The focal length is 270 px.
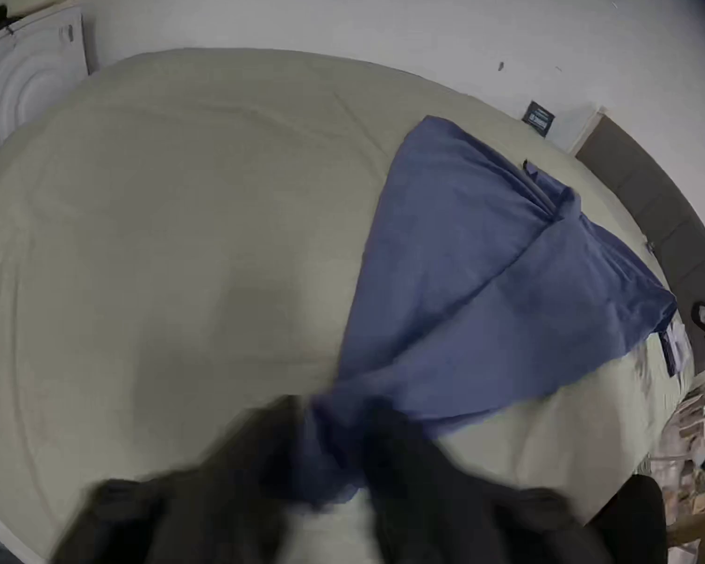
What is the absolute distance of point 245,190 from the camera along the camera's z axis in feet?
0.573

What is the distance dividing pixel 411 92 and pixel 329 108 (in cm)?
33.0

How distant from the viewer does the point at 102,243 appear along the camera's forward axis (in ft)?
0.406

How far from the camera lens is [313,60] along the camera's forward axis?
54.1 cm

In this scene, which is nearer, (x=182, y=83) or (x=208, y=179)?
(x=208, y=179)

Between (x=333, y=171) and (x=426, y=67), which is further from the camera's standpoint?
(x=426, y=67)

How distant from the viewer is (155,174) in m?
0.165

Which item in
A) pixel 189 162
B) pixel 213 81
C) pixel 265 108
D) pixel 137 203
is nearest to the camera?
pixel 137 203

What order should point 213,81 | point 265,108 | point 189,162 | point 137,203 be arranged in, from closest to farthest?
point 137,203
point 189,162
point 265,108
point 213,81

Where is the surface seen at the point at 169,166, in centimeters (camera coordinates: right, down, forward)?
(-14.9, -9.8, 17.2)

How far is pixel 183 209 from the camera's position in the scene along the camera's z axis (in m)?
0.153

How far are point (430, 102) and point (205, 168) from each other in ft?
1.704

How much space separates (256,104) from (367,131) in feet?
0.470

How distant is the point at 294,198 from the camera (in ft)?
0.595

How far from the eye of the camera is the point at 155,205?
14.9 cm

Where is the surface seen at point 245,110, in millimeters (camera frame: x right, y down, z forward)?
(-123, -205, 254)

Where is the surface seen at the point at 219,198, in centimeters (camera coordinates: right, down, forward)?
(-9.3, -6.0, 16.5)

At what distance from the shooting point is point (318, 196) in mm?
189

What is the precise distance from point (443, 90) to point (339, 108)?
0.617m

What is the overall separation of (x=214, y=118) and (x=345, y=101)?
0.640 feet

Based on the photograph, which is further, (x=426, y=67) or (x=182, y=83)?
(x=426, y=67)

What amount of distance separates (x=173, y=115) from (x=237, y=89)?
121 mm

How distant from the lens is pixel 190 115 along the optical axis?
228 millimetres
